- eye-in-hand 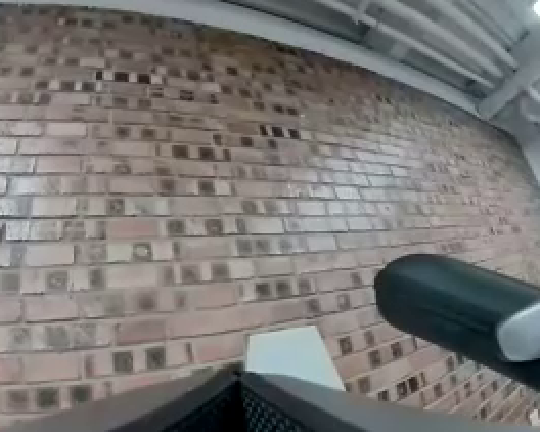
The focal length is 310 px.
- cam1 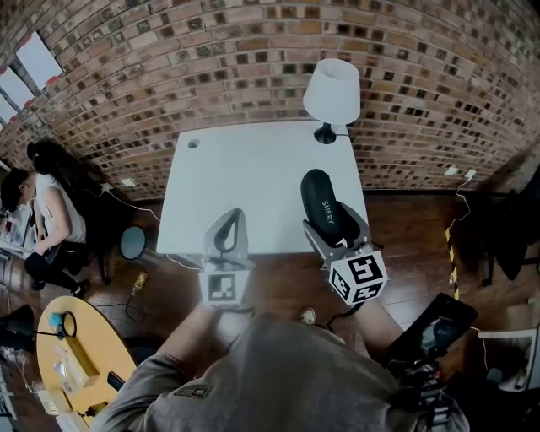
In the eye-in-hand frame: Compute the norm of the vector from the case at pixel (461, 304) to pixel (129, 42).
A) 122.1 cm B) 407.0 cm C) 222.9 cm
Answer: A)
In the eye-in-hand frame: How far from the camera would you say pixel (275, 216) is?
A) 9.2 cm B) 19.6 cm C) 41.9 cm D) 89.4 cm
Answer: D)
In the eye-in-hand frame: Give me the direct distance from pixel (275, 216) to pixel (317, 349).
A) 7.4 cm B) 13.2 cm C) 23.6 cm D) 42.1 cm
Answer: D)
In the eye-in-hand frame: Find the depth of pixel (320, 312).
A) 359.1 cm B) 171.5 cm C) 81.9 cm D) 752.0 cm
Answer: C)
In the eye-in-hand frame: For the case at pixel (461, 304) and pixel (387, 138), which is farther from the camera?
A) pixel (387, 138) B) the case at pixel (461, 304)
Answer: A)
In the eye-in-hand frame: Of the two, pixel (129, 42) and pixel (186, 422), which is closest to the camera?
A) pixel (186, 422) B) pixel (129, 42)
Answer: A)
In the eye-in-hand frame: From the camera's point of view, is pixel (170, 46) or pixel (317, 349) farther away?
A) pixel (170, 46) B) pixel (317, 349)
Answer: A)
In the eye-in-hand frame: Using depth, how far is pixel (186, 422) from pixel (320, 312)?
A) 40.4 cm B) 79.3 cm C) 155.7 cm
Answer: B)
